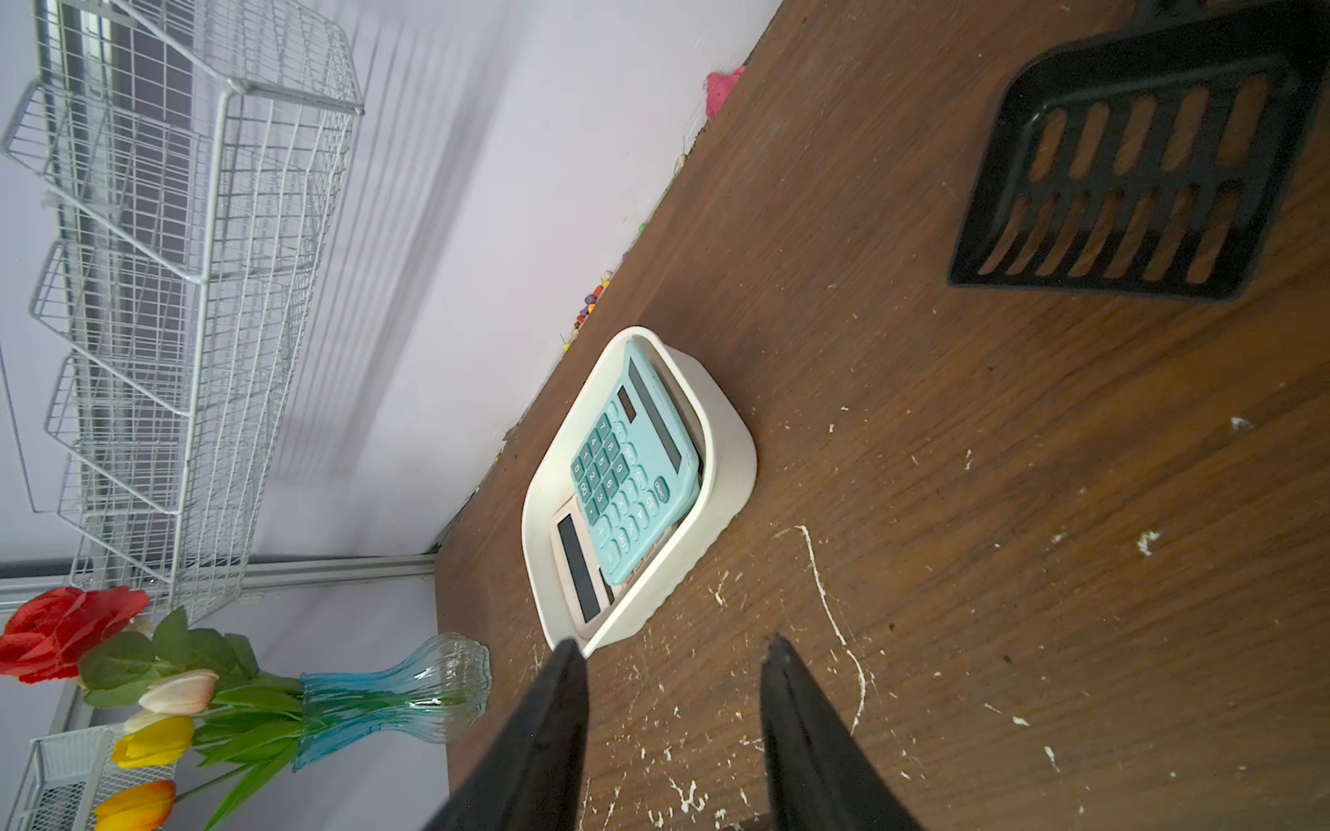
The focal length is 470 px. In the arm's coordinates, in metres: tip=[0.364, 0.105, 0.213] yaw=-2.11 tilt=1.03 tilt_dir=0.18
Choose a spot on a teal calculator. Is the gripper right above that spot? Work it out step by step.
Teal calculator: pixel (634, 465)
Where the gripper would land: (982, 587)
Offset right in the image ≈ -0.200 m
Offset up in the image ≈ 0.068 m
Image right, in the arm's axes = (cos(yaw), sin(yaw)) = (cos(-2.11), sin(-2.11)) = (-0.513, -0.858)
Image up, in the arm's axes = (-sin(yaw), cos(yaw)) = (0.858, -0.513)
Move = offset right × image right + offset up × image up = -0.200 × (-0.513, -0.858) + 0.068 × (0.858, -0.513) = (0.161, 0.137) m
Goal = tip + move = (0.364, 0.105) + (0.161, 0.137) = (0.525, 0.242) m
Length of the move = √(0.161² + 0.137²) = 0.211 m
Lined up (within 0.02 m)? 0.211 ≥ 0.02, so no
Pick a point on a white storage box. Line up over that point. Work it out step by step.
White storage box: pixel (727, 451)
Where the gripper would land: (982, 587)
Offset right in the image ≈ -0.119 m
Offset up in the image ≈ 0.071 m
Image right, in the arm's axes = (cos(yaw), sin(yaw)) = (cos(-2.11), sin(-2.11)) = (-0.513, -0.858)
Image up, in the arm's axes = (-sin(yaw), cos(yaw)) = (0.858, -0.513)
Move = offset right × image right + offset up × image up = -0.119 × (-0.513, -0.858) + 0.071 × (0.858, -0.513) = (0.122, 0.066) m
Goal = tip + move = (0.364, 0.105) + (0.122, 0.066) = (0.486, 0.171) m
Length of the move = √(0.122² + 0.066²) = 0.139 m
Lined up already (within 0.02 m)? 0.139 ≥ 0.02, so no
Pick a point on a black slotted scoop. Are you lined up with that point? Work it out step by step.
Black slotted scoop: pixel (1152, 125)
Where the gripper would land: (982, 587)
Offset right in the image ≈ 0.091 m
Offset up in the image ≈ 0.189 m
Image right, in the arm's axes = (cos(yaw), sin(yaw)) = (cos(-2.11), sin(-2.11)) = (-0.513, -0.858)
Image up, in the arm's axes = (-sin(yaw), cos(yaw)) = (0.858, -0.513)
Move = offset right × image right + offset up × image up = 0.091 × (-0.513, -0.858) + 0.189 × (0.858, -0.513) = (0.115, -0.175) m
Goal = tip + move = (0.364, 0.105) + (0.115, -0.175) = (0.479, -0.070) m
Length of the move = √(0.115² + (-0.175)²) = 0.209 m
Lined up (within 0.02 m)? 0.209 ≥ 0.02, so no
